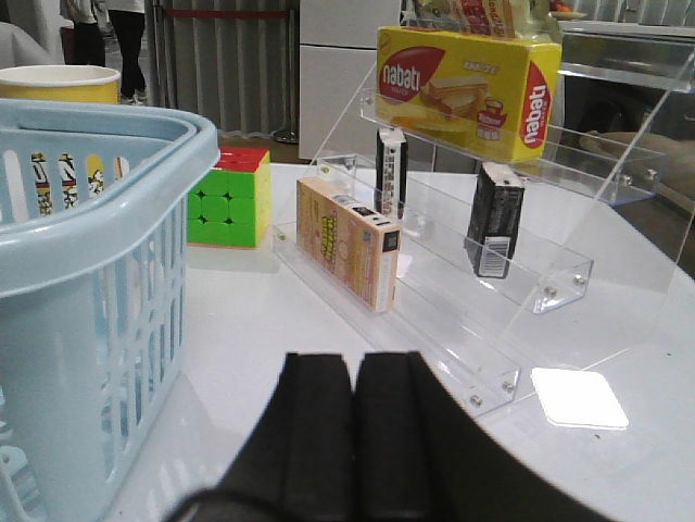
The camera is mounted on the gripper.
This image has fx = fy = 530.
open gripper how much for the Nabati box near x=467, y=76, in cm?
9.0

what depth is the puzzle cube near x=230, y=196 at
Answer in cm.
57.8

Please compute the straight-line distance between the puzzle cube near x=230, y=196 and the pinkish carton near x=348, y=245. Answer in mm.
158

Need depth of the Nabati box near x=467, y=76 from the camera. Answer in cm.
45.3

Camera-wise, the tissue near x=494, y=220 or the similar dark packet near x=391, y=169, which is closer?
tissue

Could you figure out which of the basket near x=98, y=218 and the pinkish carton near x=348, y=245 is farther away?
pinkish carton

